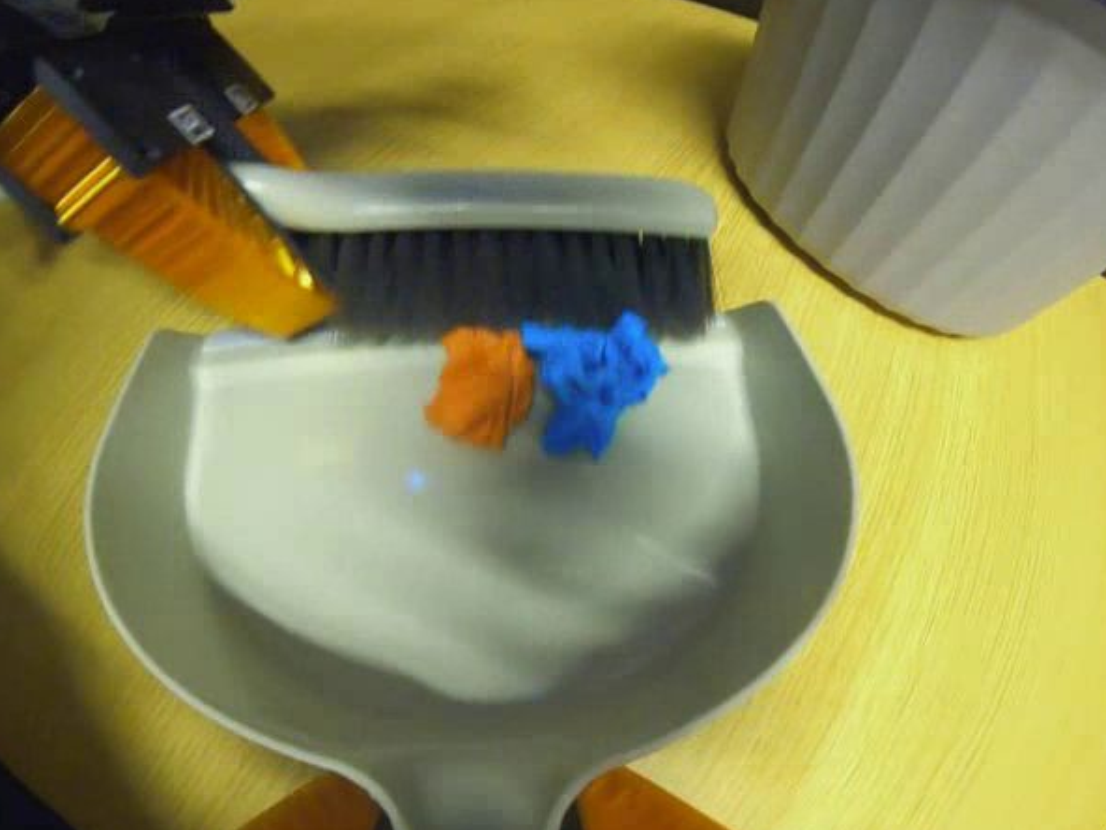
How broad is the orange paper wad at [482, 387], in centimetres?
Roughly 3.0cm.
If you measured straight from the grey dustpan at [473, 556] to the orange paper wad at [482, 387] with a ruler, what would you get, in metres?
Somewhere around 0.058m.
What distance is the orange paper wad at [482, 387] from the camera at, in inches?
About 7.1in.
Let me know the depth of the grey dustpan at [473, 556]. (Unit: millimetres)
Close to 176mm.
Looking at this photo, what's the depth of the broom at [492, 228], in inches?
Close to 6.6in.
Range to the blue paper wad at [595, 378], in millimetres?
It's roughly 180mm from the lens.
